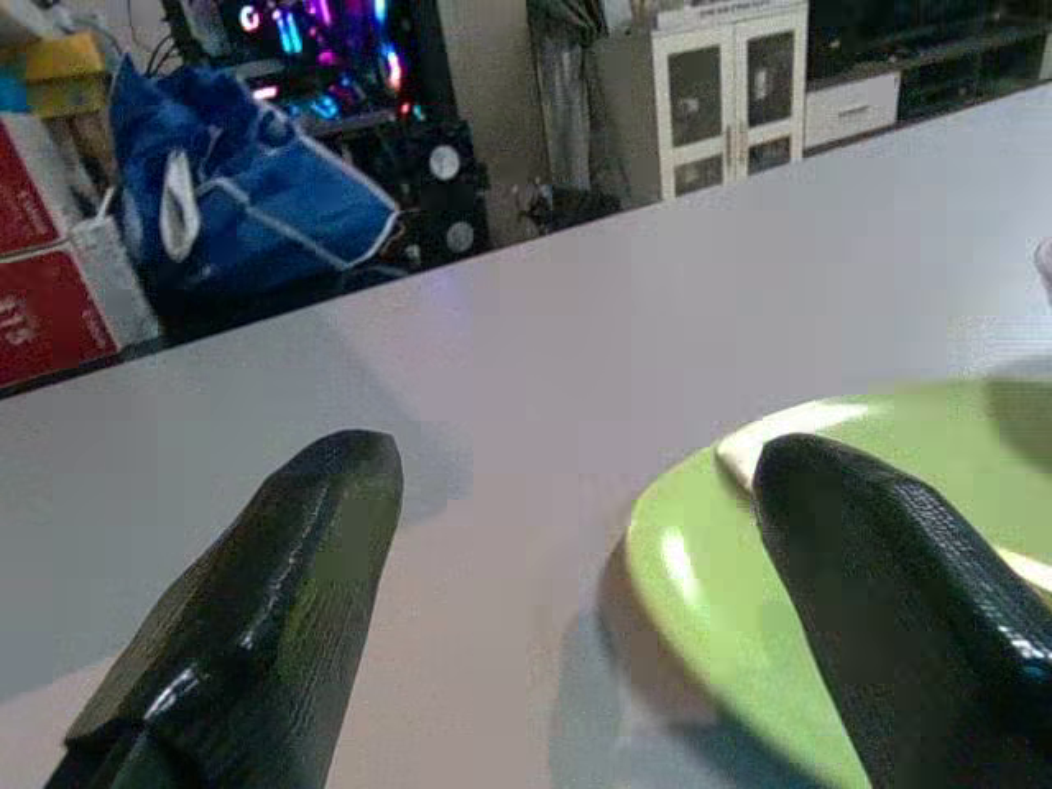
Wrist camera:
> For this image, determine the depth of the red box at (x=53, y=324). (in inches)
The camera is 23.2 inches from the red box at (x=53, y=324).
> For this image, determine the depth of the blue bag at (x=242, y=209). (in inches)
The camera is 27.0 inches from the blue bag at (x=242, y=209).
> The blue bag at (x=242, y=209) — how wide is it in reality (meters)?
I'd say 0.246 meters.
